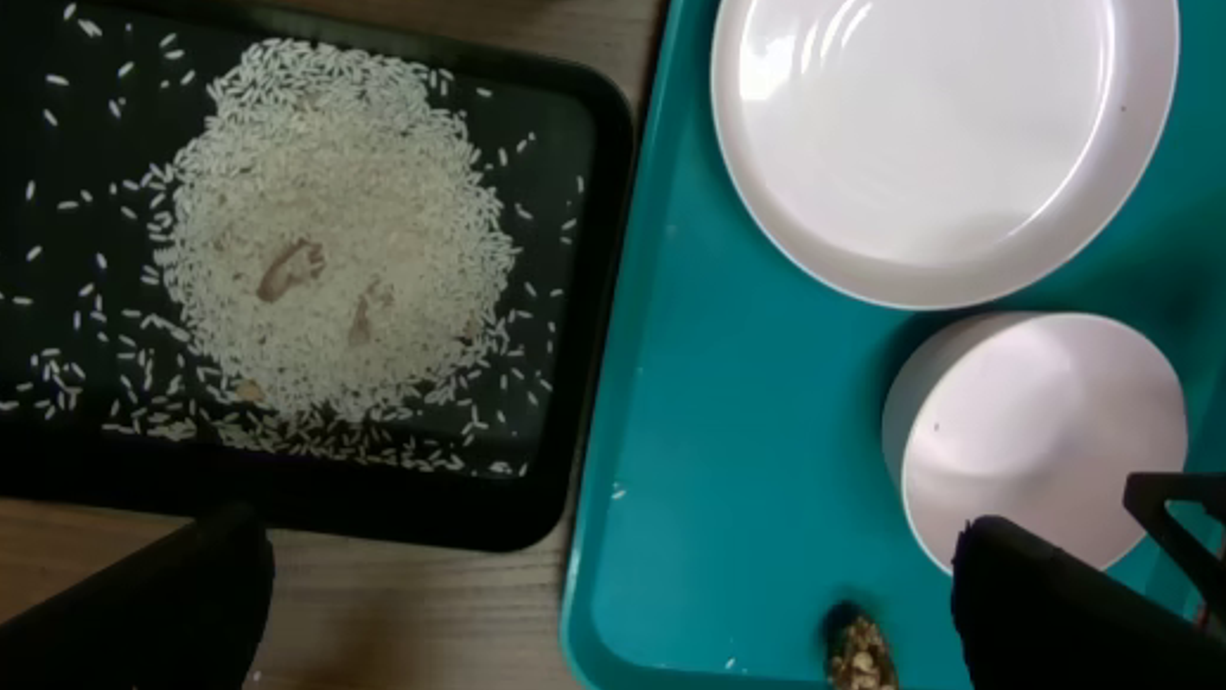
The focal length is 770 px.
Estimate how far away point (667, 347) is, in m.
0.325
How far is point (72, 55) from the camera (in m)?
0.277
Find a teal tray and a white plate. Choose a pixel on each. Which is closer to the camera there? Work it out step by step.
Teal tray: at (743, 529), depth ≈ 34.8 cm
White plate: at (949, 27), depth ≈ 30.5 cm
Depths: 30.5 < 34.8
Answer: white plate
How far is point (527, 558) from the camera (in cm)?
34.3
